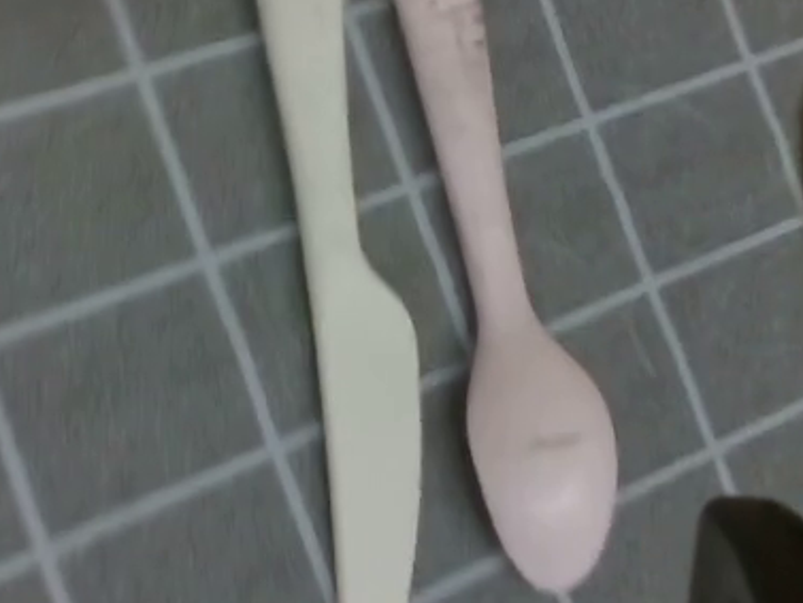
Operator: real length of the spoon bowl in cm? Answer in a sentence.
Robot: It's about 5.3 centimetres long.
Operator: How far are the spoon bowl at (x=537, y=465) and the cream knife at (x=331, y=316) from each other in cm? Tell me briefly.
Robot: Somewhere around 5.3 centimetres.
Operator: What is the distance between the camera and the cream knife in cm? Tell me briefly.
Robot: Maybe 26.2 centimetres.
